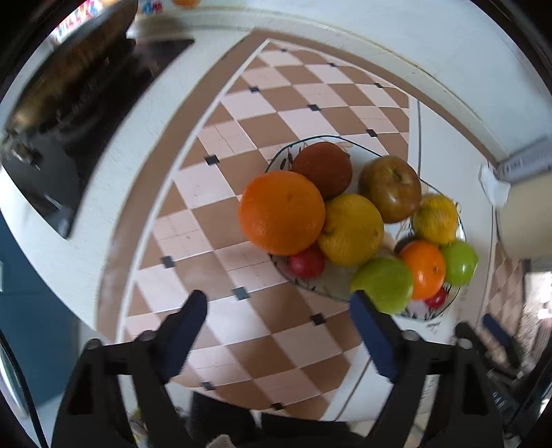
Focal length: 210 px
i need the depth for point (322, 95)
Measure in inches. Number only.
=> 9.5
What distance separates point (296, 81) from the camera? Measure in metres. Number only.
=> 0.243
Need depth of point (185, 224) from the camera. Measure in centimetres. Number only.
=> 20.7
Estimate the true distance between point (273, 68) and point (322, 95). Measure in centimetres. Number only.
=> 8.9
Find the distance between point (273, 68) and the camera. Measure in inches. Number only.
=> 9.6
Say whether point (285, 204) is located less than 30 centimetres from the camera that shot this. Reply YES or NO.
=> YES
